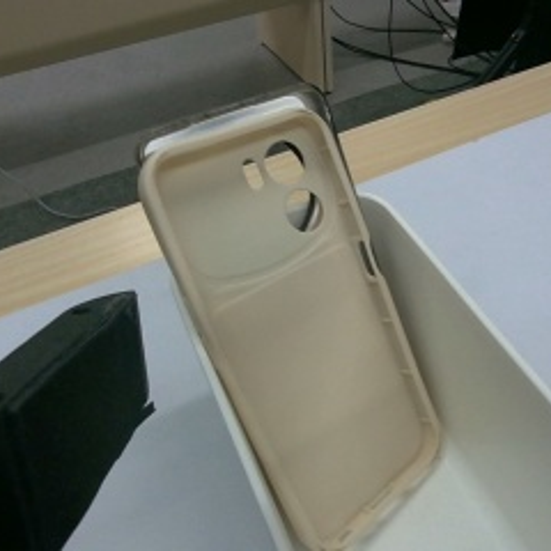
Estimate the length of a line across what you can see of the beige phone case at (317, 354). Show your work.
Real size ≈ 17.9 cm
Edge pixels: (217, 120), (385, 512)
Size in the image = sqrt((385 - 217)^2 + (512 - 120)^2) = 426 px
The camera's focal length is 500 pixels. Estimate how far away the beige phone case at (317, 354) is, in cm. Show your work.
Depth = focal length * real size / size in the image = 500 * 17.9 / 426 = 21.0 cm
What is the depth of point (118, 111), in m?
1.830
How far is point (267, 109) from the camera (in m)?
0.196
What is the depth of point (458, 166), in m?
0.391
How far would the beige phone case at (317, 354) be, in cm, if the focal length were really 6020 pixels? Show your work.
Depth = focal length * real size / size in the image = 6020 * 17.9 / 426 = 253.0 cm
